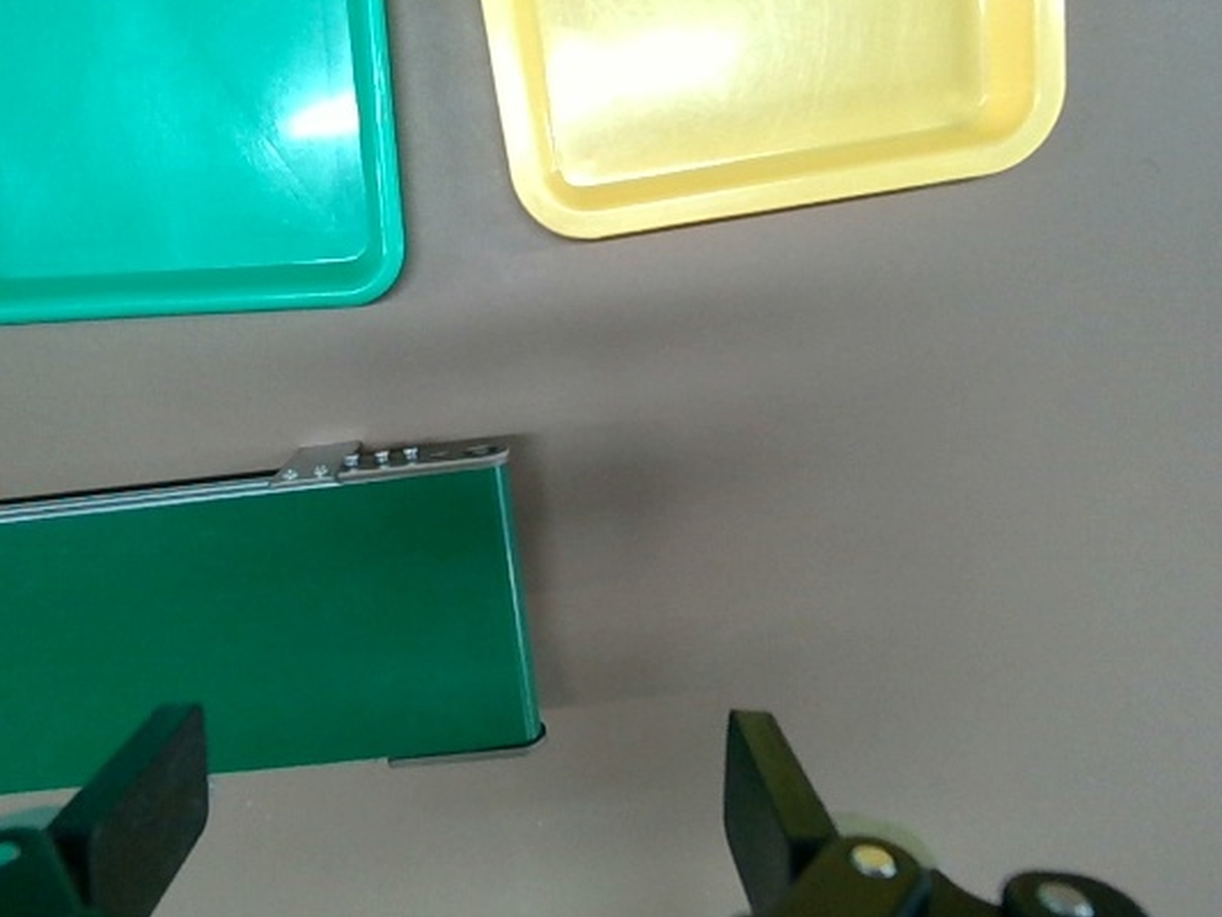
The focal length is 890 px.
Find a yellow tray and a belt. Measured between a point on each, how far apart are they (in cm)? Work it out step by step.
Yellow tray: pixel (780, 17), depth ≈ 43.5 cm
Belt: pixel (163, 638), depth ≈ 44.4 cm
Difference in the image plane ≈ 43.6 cm
Depth difference = 44.4 - 43.5 = 0.9 cm
Total distance = √(difference in the image plane² + depth difference²) = √(43.6² + 0.9²) = 43.6 cm
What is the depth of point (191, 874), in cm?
56.0
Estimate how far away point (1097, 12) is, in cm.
43.4
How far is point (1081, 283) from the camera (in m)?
0.465
